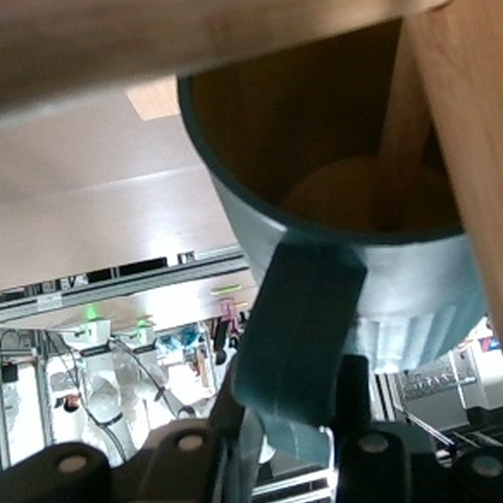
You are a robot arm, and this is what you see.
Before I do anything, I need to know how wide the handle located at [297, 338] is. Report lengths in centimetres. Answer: 1.8 centimetres
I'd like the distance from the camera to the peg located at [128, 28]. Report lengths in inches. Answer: 2.7 inches
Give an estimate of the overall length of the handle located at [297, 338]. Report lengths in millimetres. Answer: 31 millimetres
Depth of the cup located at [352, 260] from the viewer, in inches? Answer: 5.0 inches
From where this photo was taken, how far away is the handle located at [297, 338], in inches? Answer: 4.7 inches
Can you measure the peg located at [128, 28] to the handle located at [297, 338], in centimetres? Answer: 6.9 centimetres
